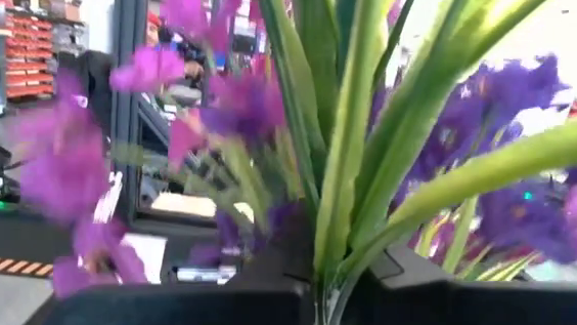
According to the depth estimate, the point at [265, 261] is 6.5cm from the camera.
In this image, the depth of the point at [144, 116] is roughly 50.4cm.
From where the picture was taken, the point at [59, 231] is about 53.3cm away.
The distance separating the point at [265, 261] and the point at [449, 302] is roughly 3.5cm.
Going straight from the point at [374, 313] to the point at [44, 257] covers 56.2cm.
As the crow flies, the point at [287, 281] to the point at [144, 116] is 50.7cm.
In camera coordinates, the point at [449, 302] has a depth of 3.8cm.
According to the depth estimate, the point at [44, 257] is 47.0cm from the camera.
